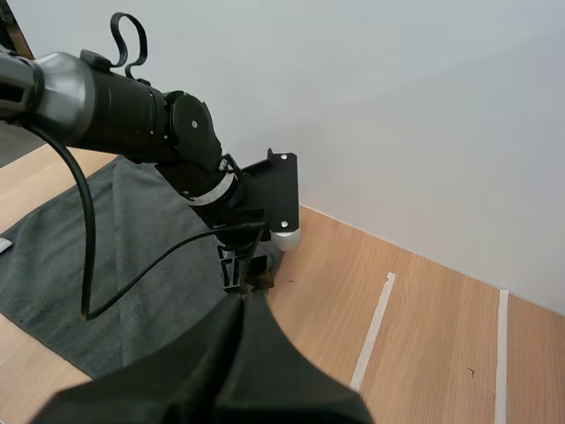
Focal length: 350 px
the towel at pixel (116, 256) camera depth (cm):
48.7
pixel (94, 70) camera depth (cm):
23.9
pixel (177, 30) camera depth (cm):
48.3
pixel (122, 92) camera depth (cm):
24.9
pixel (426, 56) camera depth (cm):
36.3
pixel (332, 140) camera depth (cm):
48.8
